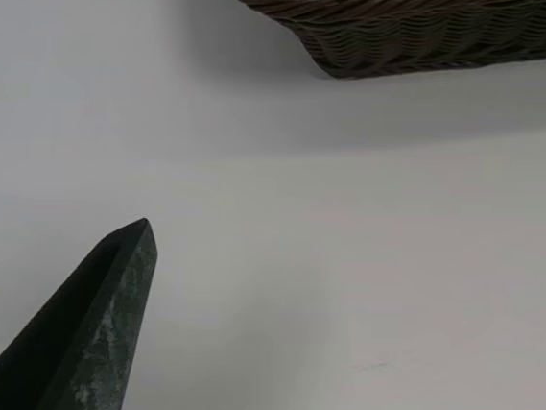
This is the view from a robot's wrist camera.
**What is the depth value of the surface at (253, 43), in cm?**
39.9 centimetres.

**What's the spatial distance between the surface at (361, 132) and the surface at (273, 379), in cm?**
14.8 centimetres.

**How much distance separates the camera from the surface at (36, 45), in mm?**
430 millimetres.

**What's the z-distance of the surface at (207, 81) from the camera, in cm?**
39.2 centimetres.

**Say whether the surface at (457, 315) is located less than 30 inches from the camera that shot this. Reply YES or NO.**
YES.

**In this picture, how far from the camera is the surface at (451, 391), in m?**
0.281 metres.

